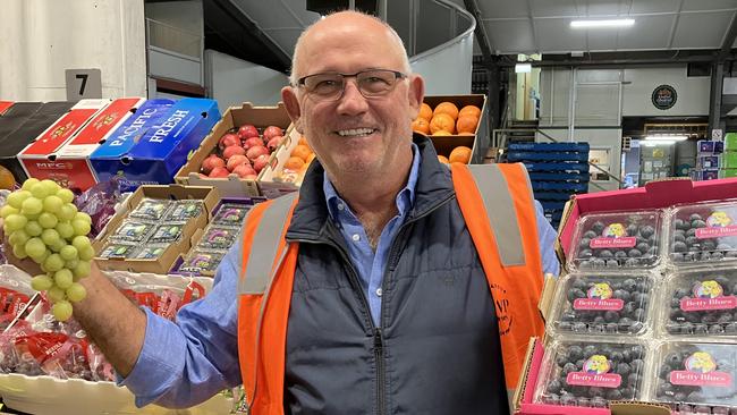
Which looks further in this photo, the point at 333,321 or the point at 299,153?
the point at 299,153

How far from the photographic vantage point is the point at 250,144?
3.14m

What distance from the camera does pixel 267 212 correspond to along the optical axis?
1.54 meters

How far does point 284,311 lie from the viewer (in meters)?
1.38

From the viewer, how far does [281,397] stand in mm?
1362

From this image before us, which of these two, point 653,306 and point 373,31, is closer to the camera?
point 653,306

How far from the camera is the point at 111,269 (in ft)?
8.06

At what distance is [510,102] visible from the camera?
15430 mm

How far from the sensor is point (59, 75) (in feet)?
13.3

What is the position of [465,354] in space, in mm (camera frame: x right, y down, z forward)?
(206, 312, 1318)

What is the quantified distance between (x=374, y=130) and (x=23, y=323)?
1.63 metres

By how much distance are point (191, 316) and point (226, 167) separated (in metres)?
1.63

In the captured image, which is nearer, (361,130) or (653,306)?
(653,306)

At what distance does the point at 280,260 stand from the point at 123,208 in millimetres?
1695

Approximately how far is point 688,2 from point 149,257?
10701 millimetres

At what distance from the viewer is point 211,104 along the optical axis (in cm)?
332

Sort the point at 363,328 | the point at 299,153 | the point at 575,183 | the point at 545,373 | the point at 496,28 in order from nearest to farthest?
the point at 545,373
the point at 363,328
the point at 299,153
the point at 575,183
the point at 496,28

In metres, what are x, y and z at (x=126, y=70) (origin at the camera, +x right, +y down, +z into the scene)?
(-1.59, -0.90, 4.09)

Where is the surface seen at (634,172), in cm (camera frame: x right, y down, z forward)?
(732, -95, 1709)

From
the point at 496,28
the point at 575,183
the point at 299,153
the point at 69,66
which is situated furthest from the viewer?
the point at 496,28

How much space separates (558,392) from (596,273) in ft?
0.92

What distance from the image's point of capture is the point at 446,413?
50.9 inches

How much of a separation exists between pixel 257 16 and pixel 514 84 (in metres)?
6.62
